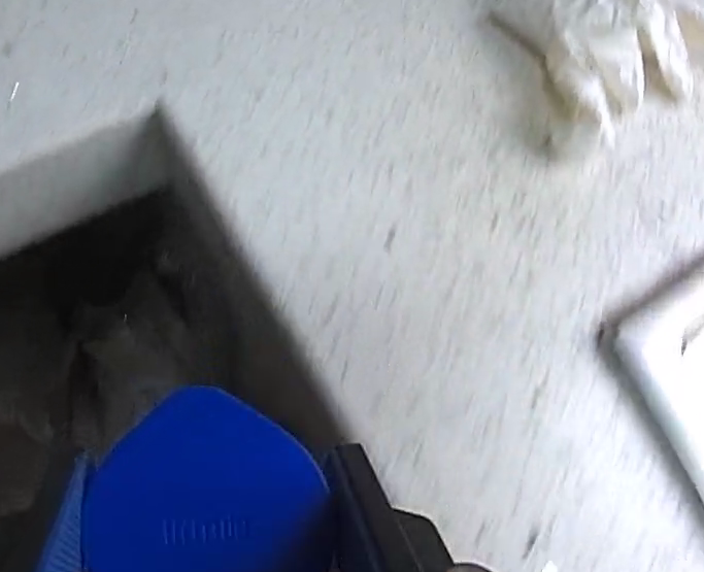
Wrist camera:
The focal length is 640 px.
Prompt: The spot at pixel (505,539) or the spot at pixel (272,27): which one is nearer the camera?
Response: The spot at pixel (505,539)

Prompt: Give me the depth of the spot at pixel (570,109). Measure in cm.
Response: 22.9 cm

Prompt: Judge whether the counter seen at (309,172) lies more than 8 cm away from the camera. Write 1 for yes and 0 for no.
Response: 1

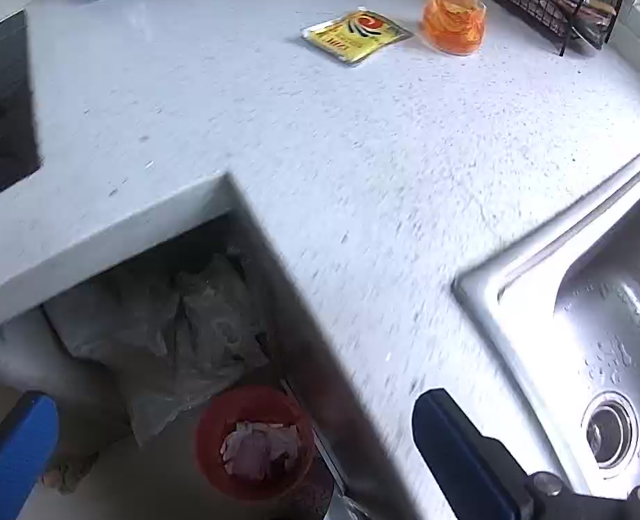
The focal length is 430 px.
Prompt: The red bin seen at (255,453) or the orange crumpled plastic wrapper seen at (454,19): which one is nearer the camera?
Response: The orange crumpled plastic wrapper

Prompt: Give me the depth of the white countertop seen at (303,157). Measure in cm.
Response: 27.4 cm

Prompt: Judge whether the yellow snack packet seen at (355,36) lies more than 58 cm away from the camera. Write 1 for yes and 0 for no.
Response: 0

